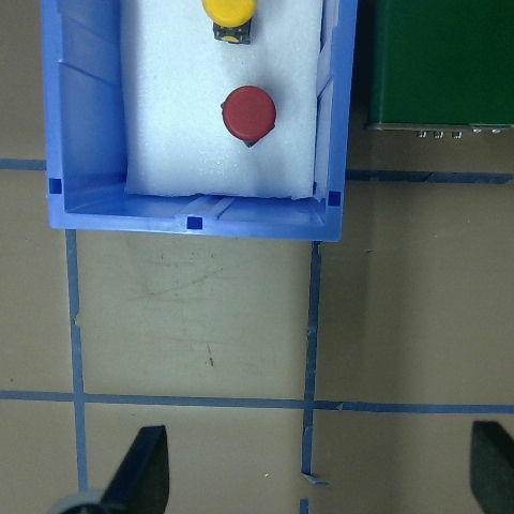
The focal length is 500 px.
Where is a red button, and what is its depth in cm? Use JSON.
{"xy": [248, 111], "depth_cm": 35.1}
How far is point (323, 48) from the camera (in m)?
0.388
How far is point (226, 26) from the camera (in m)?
0.347
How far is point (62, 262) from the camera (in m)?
0.489
